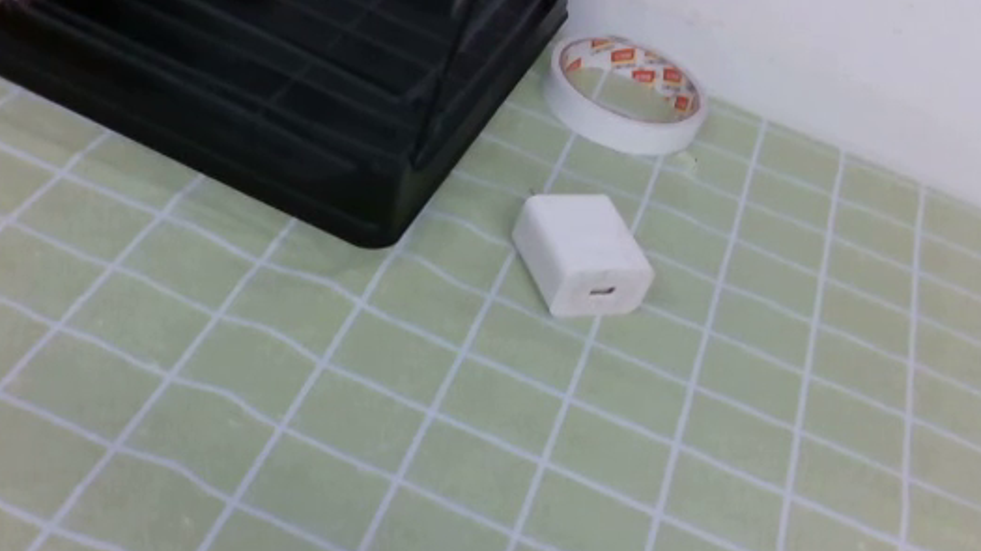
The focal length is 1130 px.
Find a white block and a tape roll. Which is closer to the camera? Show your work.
White block: at (587, 266), depth ≈ 49.6 cm
Tape roll: at (611, 90), depth ≈ 65.5 cm
Depths: 49.6 < 65.5
Answer: white block
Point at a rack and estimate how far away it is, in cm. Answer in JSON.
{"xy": [318, 53], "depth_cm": 59.2}
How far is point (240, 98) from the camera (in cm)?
52.2
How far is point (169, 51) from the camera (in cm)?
55.0
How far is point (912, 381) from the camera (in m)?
0.54
